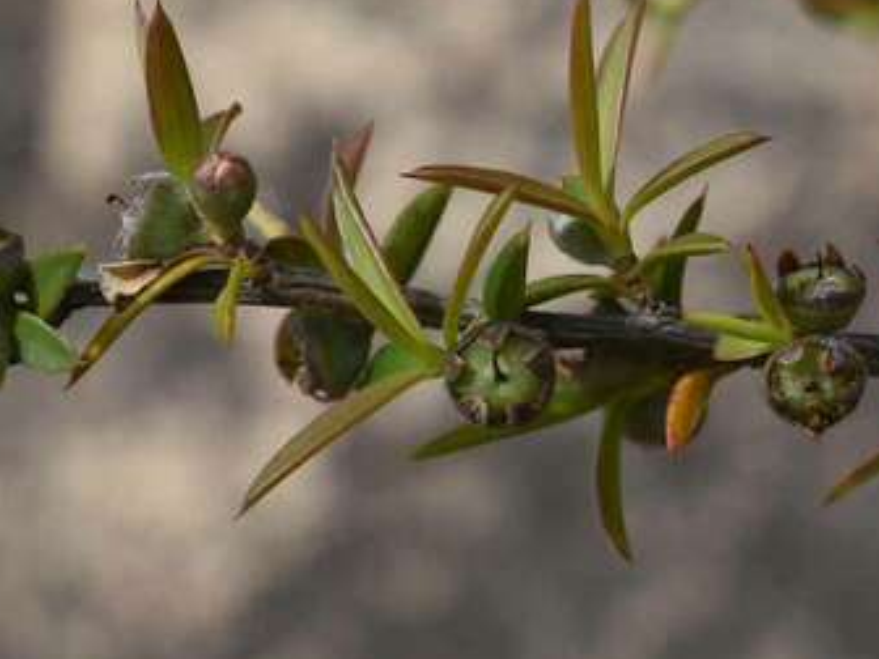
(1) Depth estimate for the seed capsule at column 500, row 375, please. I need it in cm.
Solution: About 15.5 centimetres.
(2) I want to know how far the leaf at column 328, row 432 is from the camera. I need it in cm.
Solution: It's about 15.7 centimetres away.
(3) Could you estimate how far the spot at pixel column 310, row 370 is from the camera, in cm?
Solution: Estimated at 16.6 centimetres.
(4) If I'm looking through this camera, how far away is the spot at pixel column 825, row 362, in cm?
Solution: The camera is 15.7 centimetres from the spot at pixel column 825, row 362.
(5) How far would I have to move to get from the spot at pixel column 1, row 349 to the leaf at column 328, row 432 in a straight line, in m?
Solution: Somewhere around 0.019 metres.
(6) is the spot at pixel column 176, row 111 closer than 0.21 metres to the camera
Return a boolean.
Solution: true
